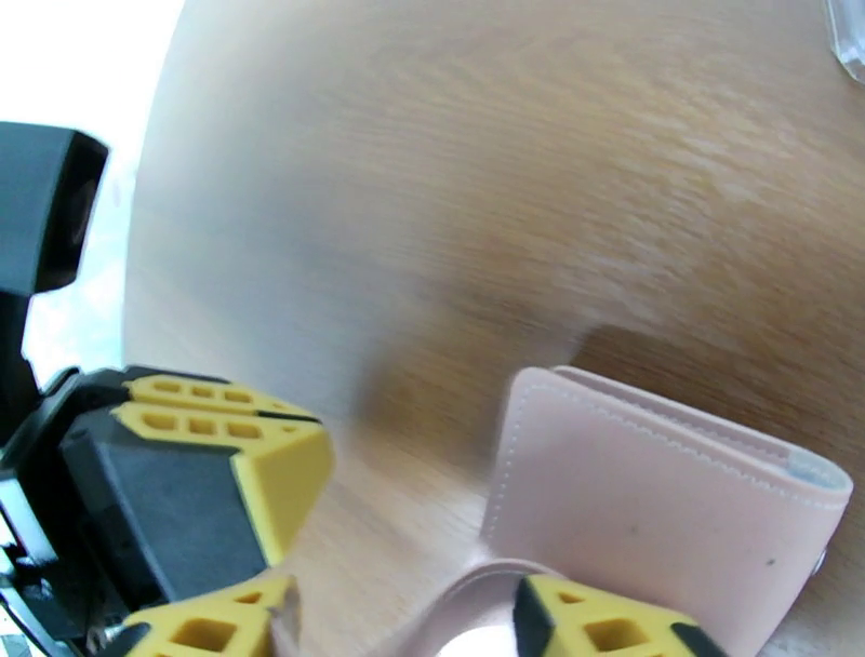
For alignment with the card holder at (x=660, y=509), is a rightward move of the end effector required?
A: No B: Yes
B
How far vertically does the card holder at (x=660, y=509) sit from the gripper's forward line, in the gripper's own frame?
A: down: 2.3 cm B: up: 2.3 cm
B
